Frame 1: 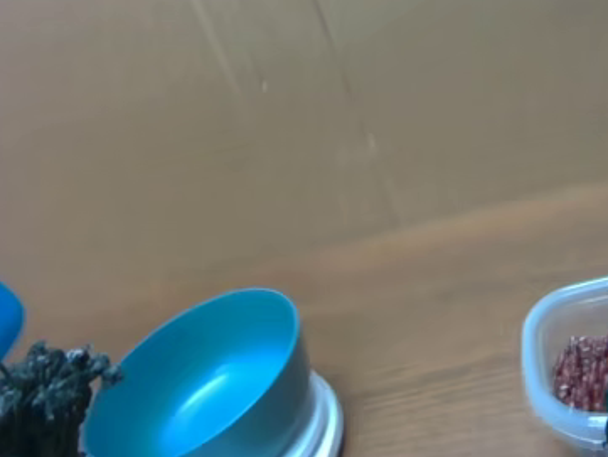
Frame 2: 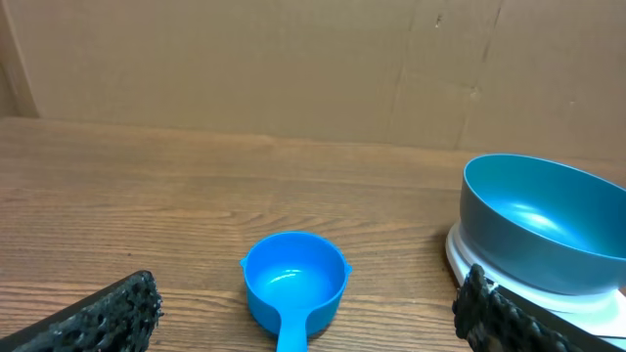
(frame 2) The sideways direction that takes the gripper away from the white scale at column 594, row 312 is left.
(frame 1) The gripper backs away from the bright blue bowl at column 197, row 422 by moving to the right.
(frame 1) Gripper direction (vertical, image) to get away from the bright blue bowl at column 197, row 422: up.
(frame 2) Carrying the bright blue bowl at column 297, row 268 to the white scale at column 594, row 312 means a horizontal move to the right in the frame.
